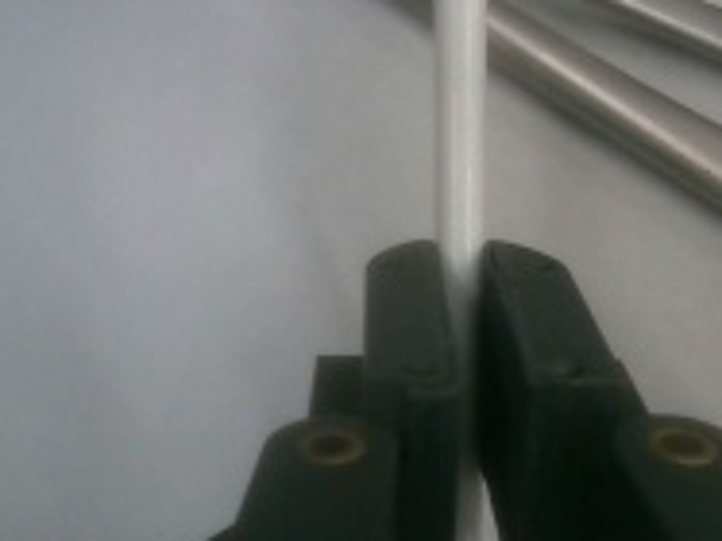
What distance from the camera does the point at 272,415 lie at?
0.139 metres

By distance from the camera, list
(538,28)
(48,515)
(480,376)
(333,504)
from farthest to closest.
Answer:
(538,28) → (48,515) → (480,376) → (333,504)

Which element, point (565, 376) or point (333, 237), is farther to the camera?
point (333, 237)

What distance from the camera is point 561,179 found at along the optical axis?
151 millimetres

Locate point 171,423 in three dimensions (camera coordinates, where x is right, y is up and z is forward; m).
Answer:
(-0.030, -0.025, 0.137)

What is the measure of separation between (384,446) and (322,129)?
0.302ft

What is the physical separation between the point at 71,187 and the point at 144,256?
0.058 feet

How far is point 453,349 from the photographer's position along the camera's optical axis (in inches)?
3.11

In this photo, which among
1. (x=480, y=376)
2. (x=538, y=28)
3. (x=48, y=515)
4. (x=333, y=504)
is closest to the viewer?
(x=333, y=504)

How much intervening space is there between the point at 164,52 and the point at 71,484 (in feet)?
0.249

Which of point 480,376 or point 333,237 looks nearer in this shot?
point 480,376

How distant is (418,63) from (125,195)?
0.189ft

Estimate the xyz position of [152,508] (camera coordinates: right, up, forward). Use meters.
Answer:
(-0.033, -0.037, 0.134)

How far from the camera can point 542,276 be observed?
3.54 inches

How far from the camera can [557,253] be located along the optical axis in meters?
0.148

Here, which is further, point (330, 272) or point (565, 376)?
point (330, 272)

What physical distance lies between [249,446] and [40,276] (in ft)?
0.147

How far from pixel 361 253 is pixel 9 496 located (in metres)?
0.068

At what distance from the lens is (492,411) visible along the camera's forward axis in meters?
0.085

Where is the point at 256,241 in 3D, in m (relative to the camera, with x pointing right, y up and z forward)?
(-0.018, 0.005, 0.145)

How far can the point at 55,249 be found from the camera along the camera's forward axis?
142mm

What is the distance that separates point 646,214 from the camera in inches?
5.93

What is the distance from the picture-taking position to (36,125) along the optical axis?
0.147 meters
